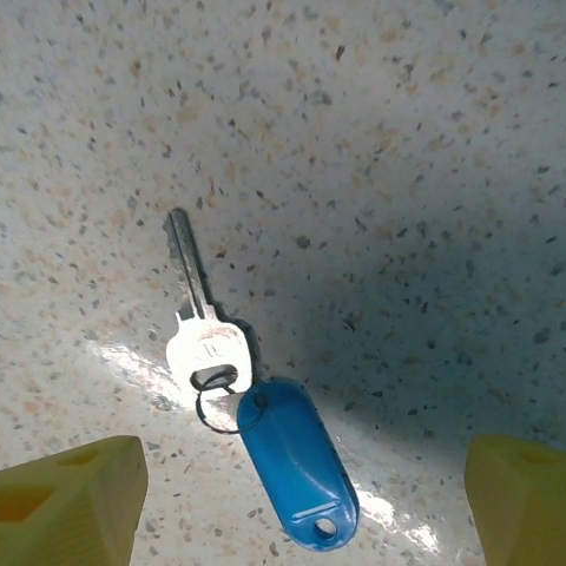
**If the image is revealed gradually from the bottom up, which of the silver key seen at (208,347) or the blue tag seen at (294,456) appears first?
1: the blue tag 2: the silver key**
1

**In an unmirrored copy of the camera image, which side of the silver key seen at (208,347) would the blue tag seen at (294,456) appear on: left or right?
1: right 2: left**
1

**If the blue tag seen at (294,456) were stacked directly on top of the silver key seen at (208,347), which way would the blue tag seen at (294,456) have to shift sideways in the image: right or left?
1: right 2: left**
2

